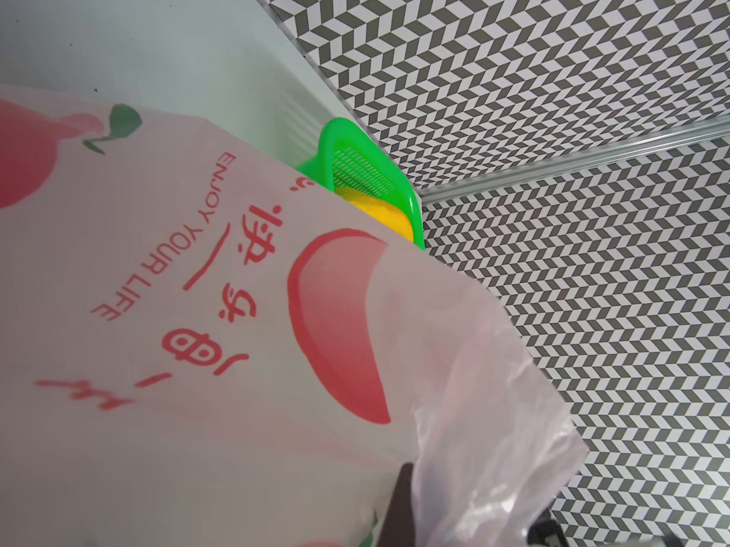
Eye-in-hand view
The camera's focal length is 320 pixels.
Find the depth of the surface at 487,160.
1: 76.3 cm 2: 52.9 cm
-> 1
Find the depth of the surface at 497,256.
1: 41.2 cm 2: 80.6 cm
-> 2
Find the depth of the surface at 639,299.
1: 41.8 cm 2: 63.8 cm
-> 2
Find the depth of the surface at 648,182.
1: 31.3 cm 2: 66.5 cm 3: 141.4 cm
-> 2
Find the depth of the surface at 458,60.
1: 28.1 cm 2: 15.2 cm 3: 51.9 cm 4: 96.0 cm
-> 3
Find the depth of the surface at 666,336.
1: 39.5 cm 2: 25.9 cm 3: 60.4 cm
-> 3
does the surface at 524,83 exceed 100 cm in distance from the camera
1: Yes 2: No
-> 2
